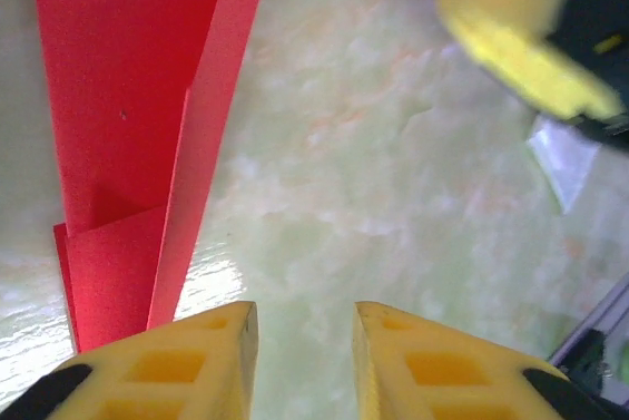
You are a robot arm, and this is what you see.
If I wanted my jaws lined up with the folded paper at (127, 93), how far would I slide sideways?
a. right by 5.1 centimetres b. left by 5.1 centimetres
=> b
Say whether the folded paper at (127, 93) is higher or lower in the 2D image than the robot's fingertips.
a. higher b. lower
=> a
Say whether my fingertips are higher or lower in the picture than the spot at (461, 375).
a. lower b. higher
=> b
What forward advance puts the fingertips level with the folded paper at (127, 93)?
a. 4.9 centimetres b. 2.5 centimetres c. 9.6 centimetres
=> a
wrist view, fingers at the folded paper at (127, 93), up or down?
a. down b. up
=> b
